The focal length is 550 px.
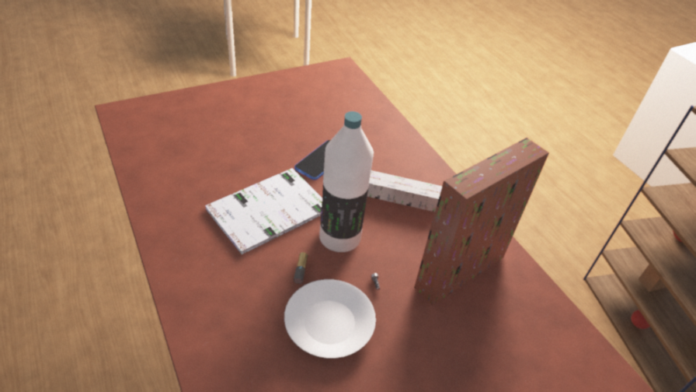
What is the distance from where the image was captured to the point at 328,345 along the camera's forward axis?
97.4cm

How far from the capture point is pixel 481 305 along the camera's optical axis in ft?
3.511

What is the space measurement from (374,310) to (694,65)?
1.894 meters

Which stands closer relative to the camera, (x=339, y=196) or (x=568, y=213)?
(x=339, y=196)

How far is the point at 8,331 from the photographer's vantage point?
1.729 metres

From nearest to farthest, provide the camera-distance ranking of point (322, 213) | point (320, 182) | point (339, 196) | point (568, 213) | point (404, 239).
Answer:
point (339, 196), point (322, 213), point (404, 239), point (320, 182), point (568, 213)

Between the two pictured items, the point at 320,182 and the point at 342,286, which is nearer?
the point at 342,286

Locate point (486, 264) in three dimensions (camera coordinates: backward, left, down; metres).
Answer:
(-1.116, -0.280, 0.137)

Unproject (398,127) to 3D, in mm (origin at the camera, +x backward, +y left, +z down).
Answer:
(-1458, -132, -182)

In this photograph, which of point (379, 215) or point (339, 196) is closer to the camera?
point (339, 196)

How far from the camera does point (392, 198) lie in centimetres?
124.5

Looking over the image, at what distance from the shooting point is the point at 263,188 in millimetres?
1236

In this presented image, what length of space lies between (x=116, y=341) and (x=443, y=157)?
1542 millimetres

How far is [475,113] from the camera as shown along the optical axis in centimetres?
279.4

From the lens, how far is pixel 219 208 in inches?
46.54

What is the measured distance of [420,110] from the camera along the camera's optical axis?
2.773 metres

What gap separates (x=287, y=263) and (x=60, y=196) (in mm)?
1456

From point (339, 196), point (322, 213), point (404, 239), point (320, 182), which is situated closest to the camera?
point (339, 196)

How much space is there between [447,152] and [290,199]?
1.473 m

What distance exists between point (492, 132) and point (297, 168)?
163.5cm

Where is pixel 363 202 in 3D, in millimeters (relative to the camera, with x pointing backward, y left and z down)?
(-1064, -31, 13)

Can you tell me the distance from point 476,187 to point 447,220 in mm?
77

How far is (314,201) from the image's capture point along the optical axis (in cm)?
122.1
